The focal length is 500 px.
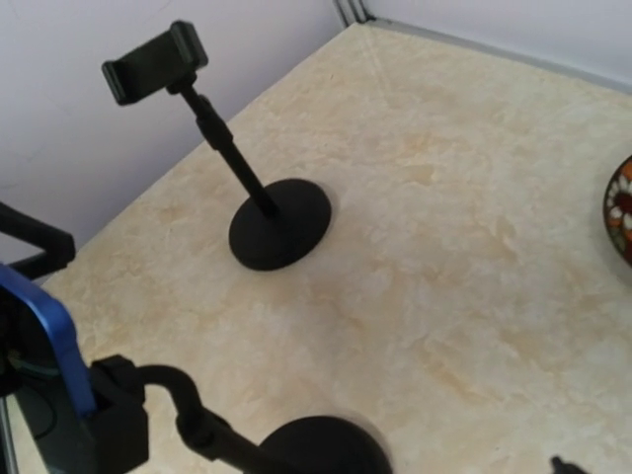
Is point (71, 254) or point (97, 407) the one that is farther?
point (71, 254)

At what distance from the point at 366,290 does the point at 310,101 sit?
32.3cm

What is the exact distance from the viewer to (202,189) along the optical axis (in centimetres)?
62.9

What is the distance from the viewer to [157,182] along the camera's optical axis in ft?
2.260

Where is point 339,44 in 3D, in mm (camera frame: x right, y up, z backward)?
(42, 286, -722)

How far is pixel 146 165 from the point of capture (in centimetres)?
72.1

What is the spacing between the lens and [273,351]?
0.427 m

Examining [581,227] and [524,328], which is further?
[581,227]

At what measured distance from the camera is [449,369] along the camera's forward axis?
1.149 feet

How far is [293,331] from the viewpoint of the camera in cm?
43.1

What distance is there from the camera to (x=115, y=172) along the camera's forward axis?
27.52 inches

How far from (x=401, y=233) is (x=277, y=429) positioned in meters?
0.200

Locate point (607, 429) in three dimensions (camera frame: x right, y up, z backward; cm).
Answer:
(18.6, -12.0, -27.7)

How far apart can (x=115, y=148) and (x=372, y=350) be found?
490mm

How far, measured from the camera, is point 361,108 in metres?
0.595

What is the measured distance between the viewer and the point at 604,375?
298mm

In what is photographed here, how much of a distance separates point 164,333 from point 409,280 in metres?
0.252

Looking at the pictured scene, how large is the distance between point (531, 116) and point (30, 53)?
592 millimetres

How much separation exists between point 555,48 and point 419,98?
0.543 ft

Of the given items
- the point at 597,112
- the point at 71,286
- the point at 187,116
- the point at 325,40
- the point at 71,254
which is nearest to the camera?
the point at 71,254

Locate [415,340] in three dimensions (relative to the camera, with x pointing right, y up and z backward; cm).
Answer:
(8.0, -7.9, -37.7)

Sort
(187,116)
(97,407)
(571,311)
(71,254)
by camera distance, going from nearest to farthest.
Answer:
(97,407)
(71,254)
(571,311)
(187,116)

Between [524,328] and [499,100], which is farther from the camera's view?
[499,100]
